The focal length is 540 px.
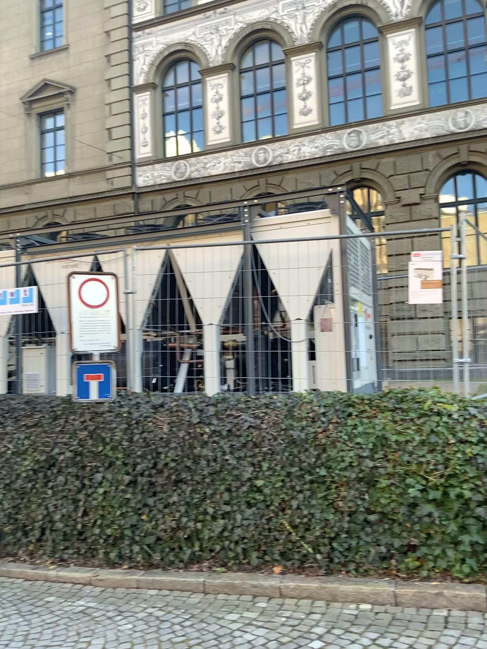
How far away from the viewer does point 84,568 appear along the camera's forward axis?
15.5 feet

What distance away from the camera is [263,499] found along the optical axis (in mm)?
4352

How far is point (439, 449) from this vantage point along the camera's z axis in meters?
3.92

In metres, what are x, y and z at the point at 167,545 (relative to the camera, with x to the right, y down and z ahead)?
(-0.65, 1.97, 4.66)

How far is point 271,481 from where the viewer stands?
4.35 m

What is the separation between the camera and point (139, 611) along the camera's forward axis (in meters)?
3.87

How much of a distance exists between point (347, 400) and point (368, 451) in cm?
48

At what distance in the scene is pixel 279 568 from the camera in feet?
14.0

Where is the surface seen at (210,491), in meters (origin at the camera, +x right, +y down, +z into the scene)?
(-0.27, 1.47, 4.54)

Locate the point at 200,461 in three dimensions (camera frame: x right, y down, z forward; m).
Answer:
(-0.36, 1.24, 4.64)

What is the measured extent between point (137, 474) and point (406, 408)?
242cm

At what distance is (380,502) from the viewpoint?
3992 millimetres

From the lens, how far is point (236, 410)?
471cm

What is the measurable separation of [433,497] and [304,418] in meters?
1.13

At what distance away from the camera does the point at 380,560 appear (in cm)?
399

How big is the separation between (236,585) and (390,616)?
1.19 m
